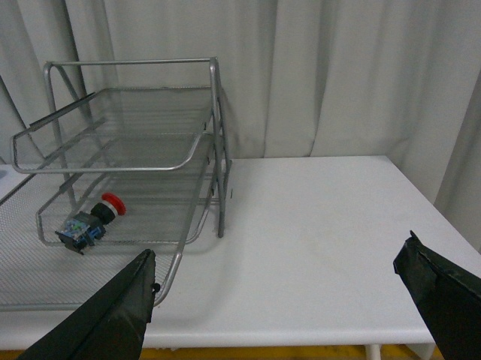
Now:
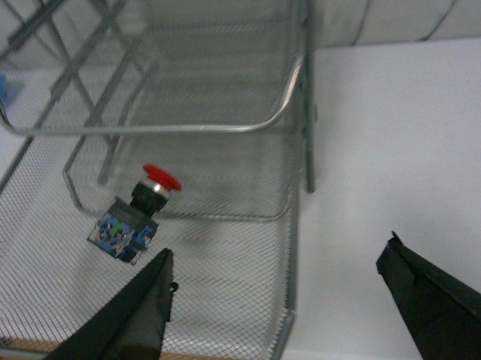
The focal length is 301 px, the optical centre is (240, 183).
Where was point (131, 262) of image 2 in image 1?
[81, 251]
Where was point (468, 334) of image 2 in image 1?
on the gripper
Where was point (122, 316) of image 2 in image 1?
on the gripper
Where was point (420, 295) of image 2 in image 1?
on the gripper
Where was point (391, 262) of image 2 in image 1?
on the gripper
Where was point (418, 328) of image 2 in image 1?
on the gripper
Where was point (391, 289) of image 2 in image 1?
on the gripper
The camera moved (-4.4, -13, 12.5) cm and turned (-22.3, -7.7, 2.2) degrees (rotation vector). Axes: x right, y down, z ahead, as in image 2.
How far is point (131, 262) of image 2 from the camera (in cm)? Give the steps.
Same point in image 1: (81, 251)
Lens distortion: small
Without the rotation = (81, 251) rotated by (22.3, 7.7, -2.2) degrees = (132, 137)
Shift in y = 137 − 262 = -125 px
Pixels from centre = 137 − 183 = -46 px
Depth = (focal length × move down − pixels from centre × move ahead) / shift = (301 × (-13) − (-46) × 12.5) / (-125) = (-3913 − (-575)) / (-125) = -3338 / (-125) = 26.7 cm
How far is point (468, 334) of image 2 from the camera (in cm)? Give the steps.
Same point in image 1: it moves with the camera, so can't triangulate
Estimated depth ≈ 6.6 cm
